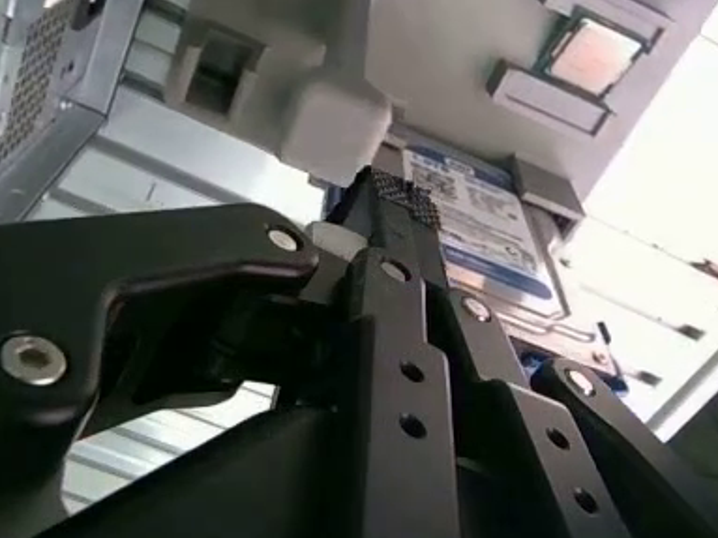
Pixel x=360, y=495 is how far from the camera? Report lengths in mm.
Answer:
70 mm
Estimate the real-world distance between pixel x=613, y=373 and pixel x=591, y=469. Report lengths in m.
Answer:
0.177 m
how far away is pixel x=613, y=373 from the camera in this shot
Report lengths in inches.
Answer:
10.2 in
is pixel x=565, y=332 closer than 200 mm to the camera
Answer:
No
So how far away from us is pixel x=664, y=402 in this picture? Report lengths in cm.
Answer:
47.0 cm
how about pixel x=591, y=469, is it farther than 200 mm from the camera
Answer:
No
